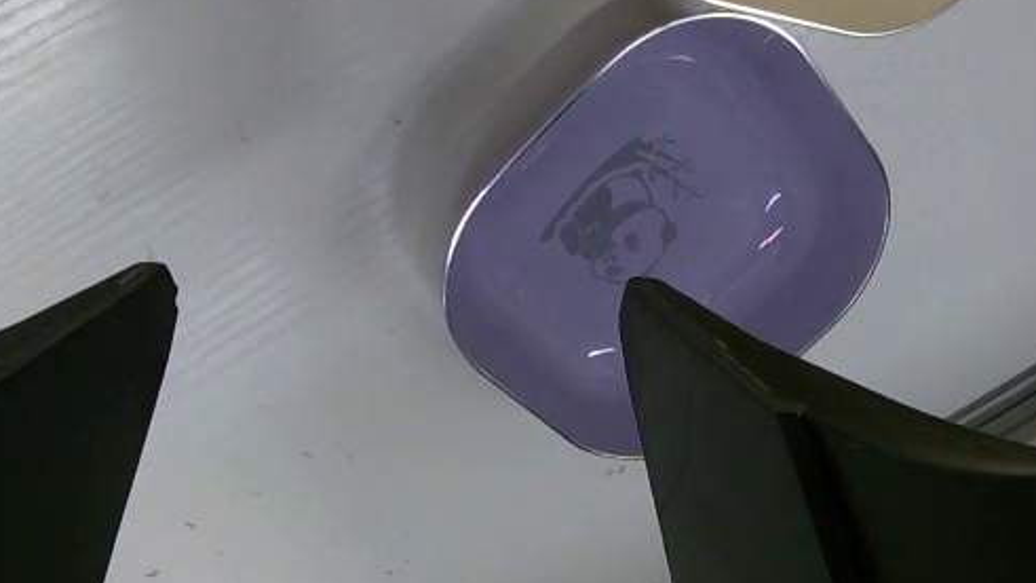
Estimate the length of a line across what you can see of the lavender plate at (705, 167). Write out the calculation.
Actual size ≈ 14.3 cm
Edges: (515, 395), (828, 88)
Size in pixels = √((828 - 515)² + (395 - 88)²) = 438 px
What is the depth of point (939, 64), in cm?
31.2
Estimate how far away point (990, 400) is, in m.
0.39
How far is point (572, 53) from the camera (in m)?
0.27
